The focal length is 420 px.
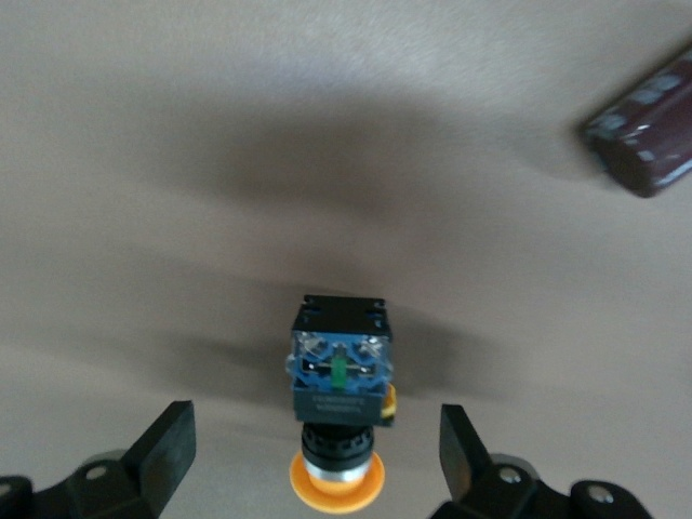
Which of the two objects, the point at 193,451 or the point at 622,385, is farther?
the point at 622,385

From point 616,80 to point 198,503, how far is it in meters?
0.26

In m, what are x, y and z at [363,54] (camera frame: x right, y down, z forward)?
(0.005, -0.067, 0.135)

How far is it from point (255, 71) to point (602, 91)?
0.12 m

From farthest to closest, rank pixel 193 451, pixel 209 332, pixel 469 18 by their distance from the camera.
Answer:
pixel 209 332 > pixel 193 451 > pixel 469 18

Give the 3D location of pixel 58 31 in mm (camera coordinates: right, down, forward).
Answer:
(-94, -75, 135)

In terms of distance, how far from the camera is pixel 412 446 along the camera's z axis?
7.62 inches

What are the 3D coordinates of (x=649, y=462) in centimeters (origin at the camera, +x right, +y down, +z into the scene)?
(14.0, 9.4, 19.3)

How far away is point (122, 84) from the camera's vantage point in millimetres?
140

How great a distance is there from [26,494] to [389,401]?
0.358 feet

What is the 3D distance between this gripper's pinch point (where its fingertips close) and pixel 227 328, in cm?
5.2

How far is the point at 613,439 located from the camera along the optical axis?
18.9 centimetres

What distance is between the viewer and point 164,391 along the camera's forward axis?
0.19m

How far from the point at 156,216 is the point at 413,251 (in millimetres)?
98

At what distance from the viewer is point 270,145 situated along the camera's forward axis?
0.15 meters

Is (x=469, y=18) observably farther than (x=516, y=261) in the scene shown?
No

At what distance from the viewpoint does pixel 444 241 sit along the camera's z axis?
157 mm

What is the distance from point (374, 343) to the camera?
5.69 inches

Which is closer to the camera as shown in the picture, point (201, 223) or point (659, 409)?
point (201, 223)

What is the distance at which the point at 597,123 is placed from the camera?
0.13m

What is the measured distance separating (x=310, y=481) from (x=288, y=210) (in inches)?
4.30

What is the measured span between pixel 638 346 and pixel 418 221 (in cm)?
10.7

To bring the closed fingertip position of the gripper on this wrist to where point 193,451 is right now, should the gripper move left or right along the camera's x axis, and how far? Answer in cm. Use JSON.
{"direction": "left", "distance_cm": 4.6}

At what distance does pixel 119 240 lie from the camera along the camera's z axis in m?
0.16

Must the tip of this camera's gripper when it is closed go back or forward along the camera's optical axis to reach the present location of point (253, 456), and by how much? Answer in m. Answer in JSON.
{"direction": "forward", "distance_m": 0.035}

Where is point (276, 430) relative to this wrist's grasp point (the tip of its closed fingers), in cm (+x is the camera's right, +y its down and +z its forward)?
(-2.3, 1.9, 2.9)

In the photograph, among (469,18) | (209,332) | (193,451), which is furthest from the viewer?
(209,332)
